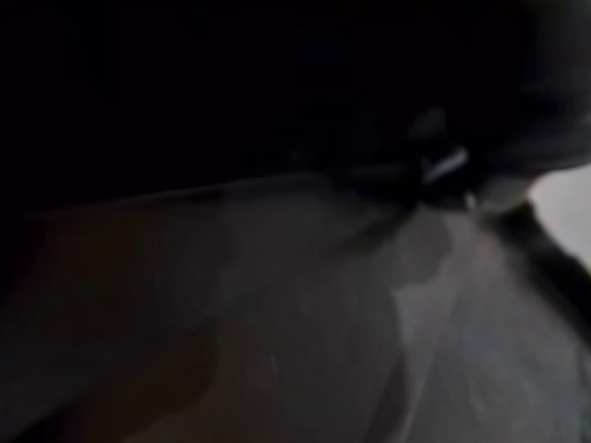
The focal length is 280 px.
measured depth of the spot at <9, 372> ... 6.5 cm
the spot at <143, 384> distance from lens ... 7.5 cm
straight-line distance the spot at <259, 425> to the spot at <381, 419> ... 3.8 cm
which farther the spot at <425, 110> or the spot at <259, 425> ... the spot at <425, 110>
